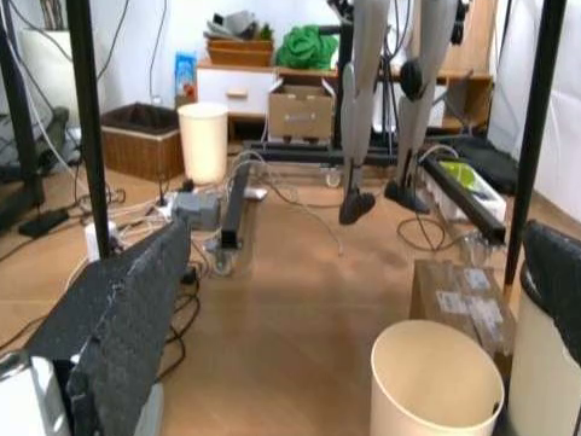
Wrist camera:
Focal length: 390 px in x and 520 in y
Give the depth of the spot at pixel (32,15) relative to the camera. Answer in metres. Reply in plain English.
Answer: Somewhere near 2.54 m.
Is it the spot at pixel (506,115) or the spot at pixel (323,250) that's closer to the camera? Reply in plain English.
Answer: The spot at pixel (323,250) sits closer.
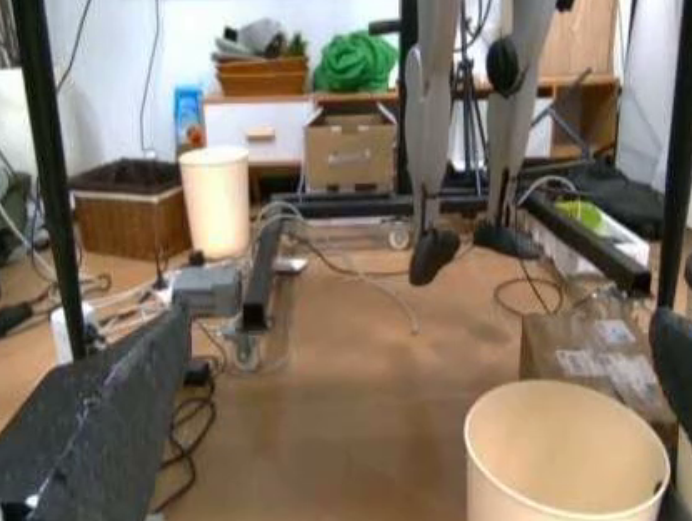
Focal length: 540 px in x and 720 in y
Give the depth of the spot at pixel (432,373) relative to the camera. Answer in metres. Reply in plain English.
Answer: Somewhere near 1.28 m.
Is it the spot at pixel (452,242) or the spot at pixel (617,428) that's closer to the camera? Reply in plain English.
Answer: The spot at pixel (617,428) sits closer.
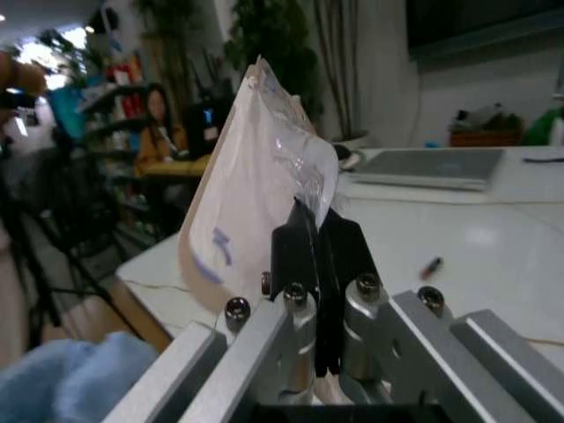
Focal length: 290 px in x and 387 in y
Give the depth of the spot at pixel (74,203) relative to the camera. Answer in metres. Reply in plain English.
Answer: Somewhere near 3.02 m.
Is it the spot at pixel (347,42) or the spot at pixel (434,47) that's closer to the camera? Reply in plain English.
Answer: The spot at pixel (434,47) sits closer.
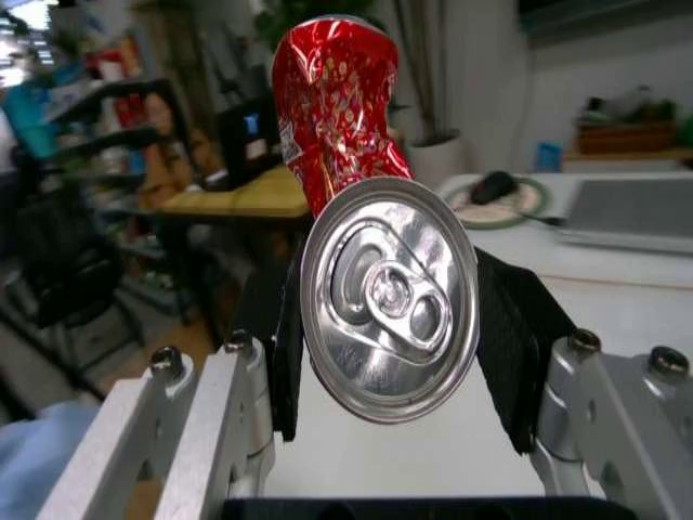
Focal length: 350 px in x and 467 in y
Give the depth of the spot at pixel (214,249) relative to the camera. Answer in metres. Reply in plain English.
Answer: Somewhere near 1.92 m.
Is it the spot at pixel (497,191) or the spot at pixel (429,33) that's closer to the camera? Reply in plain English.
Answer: The spot at pixel (497,191) sits closer.
